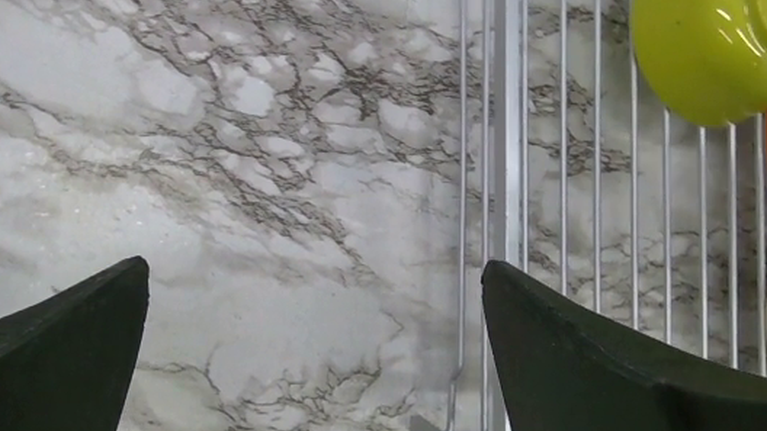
### Which way should the gripper drift, right or left, to steer clear of the round lime-yellow bowl at (715, 16)?
1) right
2) left
2

### If each half of the frame held a separate inventory, which half's inventory, right or left, would contain the round lime-yellow bowl at (715, 16)?
1) right
2) left
1

